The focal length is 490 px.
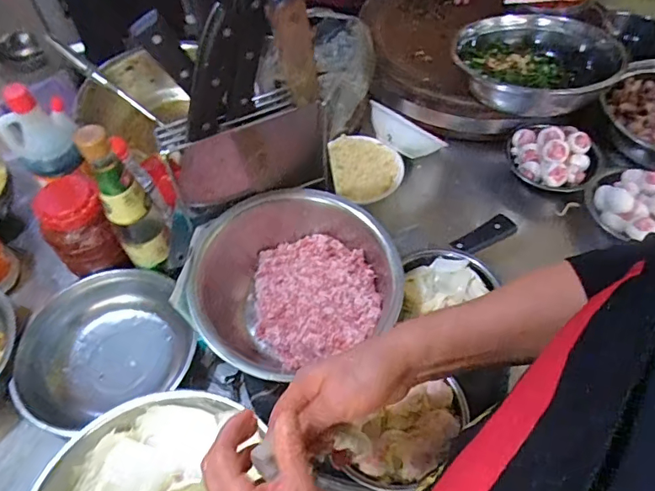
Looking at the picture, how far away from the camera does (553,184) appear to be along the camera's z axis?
0.741 meters

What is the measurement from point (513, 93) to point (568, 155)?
0.457 ft

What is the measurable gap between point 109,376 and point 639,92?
0.968 metres

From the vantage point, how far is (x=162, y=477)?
520 millimetres

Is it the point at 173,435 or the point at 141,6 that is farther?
the point at 141,6

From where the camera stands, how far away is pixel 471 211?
794 millimetres

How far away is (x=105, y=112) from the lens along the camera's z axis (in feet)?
2.879

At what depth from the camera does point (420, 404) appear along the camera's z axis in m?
0.505

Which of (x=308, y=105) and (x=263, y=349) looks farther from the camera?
(x=263, y=349)

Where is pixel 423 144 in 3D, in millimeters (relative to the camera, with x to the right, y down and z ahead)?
(156, -164, 785)

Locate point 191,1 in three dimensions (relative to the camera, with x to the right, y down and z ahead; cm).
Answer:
(-53.9, -96.9, 192.8)

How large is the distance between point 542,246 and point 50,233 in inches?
27.24

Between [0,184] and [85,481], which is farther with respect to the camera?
[0,184]

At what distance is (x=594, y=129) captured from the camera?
0.784 meters

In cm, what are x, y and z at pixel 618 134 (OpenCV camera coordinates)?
(47.4, -18.0, 79.3)

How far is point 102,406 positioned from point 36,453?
0.081 metres

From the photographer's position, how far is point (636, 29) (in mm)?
1415

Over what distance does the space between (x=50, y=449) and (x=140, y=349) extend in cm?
14.7

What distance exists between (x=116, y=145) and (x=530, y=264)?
631mm

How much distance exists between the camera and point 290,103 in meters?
0.510

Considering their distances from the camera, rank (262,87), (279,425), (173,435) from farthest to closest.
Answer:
(173,435)
(262,87)
(279,425)

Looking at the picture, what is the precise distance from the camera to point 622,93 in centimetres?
86.4

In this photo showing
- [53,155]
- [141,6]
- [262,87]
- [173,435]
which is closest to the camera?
[262,87]
